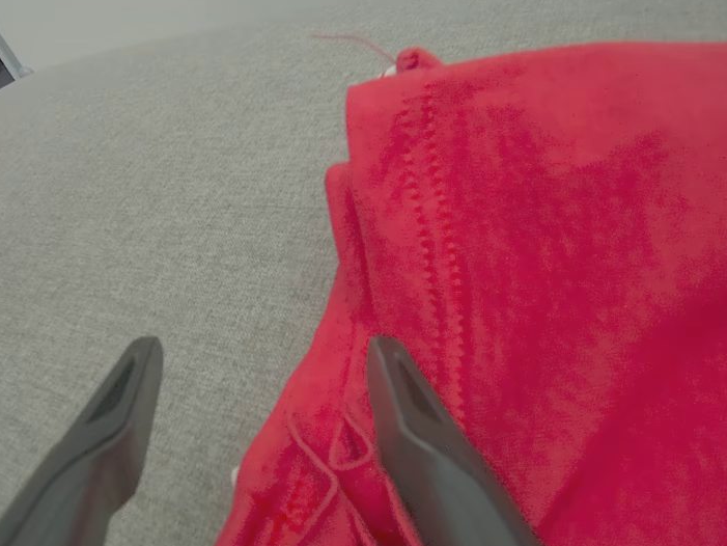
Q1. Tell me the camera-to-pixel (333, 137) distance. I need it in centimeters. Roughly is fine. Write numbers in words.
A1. Nineteen centimetres.

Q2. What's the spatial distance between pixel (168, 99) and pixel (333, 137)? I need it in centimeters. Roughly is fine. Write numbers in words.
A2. Thirteen centimetres.

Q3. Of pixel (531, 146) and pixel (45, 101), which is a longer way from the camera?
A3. Pixel (45, 101).

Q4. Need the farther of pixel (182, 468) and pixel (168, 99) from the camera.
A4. Pixel (168, 99).

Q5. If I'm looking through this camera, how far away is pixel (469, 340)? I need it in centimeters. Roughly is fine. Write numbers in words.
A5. Ten centimetres.

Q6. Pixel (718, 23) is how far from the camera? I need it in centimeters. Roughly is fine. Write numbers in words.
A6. Nineteen centimetres.

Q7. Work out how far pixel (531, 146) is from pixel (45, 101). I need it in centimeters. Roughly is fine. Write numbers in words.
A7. Thirty-seven centimetres.

